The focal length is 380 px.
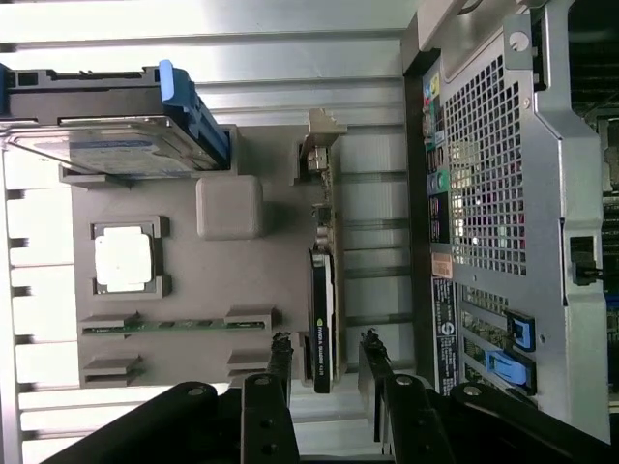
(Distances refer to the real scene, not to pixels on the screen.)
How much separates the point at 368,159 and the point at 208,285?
16.8cm

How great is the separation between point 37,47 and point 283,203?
0.241m

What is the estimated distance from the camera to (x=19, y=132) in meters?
0.167

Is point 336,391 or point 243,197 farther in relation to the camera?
point 336,391

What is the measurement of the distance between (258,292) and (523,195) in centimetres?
20.7

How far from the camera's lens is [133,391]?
1.036 feet

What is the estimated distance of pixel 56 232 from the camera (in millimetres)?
312

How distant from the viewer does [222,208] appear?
0.170 m

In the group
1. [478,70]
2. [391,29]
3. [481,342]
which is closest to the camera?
[478,70]

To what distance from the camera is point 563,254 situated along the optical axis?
0.152 m

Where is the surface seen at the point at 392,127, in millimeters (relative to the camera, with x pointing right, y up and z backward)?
(70, 91, -318)

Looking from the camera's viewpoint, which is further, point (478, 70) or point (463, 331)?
point (463, 331)

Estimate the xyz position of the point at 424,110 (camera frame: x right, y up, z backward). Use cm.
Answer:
(8.9, 9.7, -29.2)

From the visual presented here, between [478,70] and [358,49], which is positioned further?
[358,49]

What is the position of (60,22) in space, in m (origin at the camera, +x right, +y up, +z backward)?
(-0.205, 0.177, -0.311)

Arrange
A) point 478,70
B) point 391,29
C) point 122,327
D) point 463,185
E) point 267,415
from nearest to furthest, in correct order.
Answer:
1. point 267,415
2. point 478,70
3. point 463,185
4. point 122,327
5. point 391,29

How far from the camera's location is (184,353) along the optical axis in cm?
30.9

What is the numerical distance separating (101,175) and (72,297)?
0.114m

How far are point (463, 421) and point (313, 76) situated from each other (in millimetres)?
286

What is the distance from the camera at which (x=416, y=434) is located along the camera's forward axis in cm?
8.0

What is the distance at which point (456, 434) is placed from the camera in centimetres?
9.6

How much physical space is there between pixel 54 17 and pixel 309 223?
10.66 inches

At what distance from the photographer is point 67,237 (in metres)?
0.311
